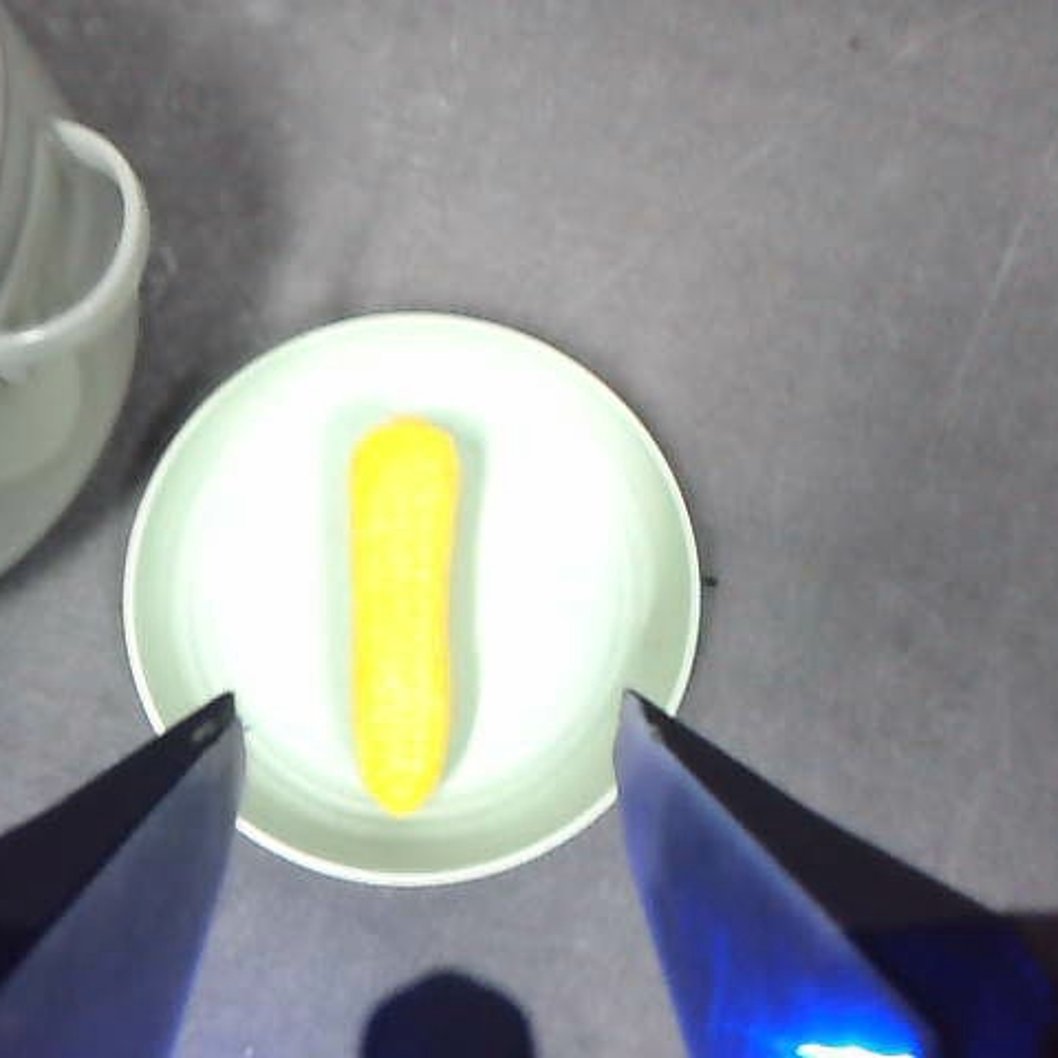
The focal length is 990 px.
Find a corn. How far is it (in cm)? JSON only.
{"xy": [404, 607], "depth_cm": 33.0}
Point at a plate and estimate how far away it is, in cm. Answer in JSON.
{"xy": [594, 488], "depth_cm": 37.1}
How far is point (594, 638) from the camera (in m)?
0.361
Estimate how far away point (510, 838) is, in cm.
33.2
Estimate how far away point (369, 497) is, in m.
0.340
